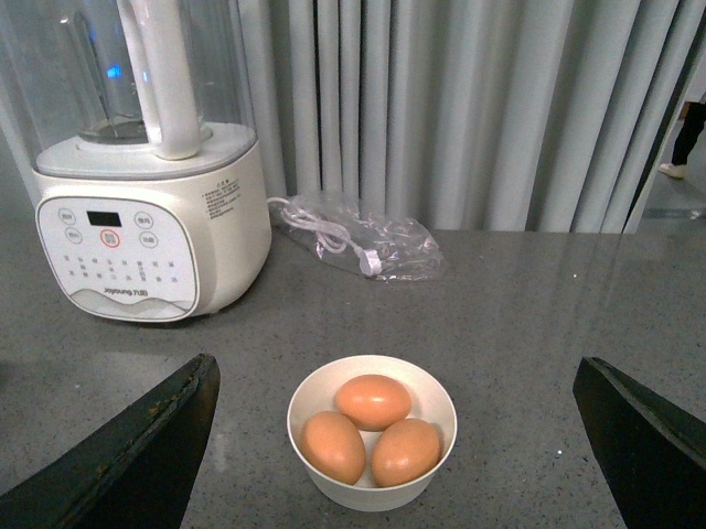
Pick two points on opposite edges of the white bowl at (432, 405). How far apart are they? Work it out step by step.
Real size ≈ 11.6 cm
Edge pixels: (321, 490), (415, 366)
Apparent size = sqrt((415 - 321)^2 + (490 - 366)^2) = 156 px
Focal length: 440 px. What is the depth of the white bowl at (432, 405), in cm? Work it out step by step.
Depth = focal length * real size / apparent size = 440 * 11.6 / 156 = 32.7 cm
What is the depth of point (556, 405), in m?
0.374
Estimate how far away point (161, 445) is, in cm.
7.7
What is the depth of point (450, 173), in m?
0.640
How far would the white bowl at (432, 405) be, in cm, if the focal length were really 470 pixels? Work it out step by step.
Depth = focal length * real size / apparent size = 470 * 11.6 / 156 = 34.9 cm
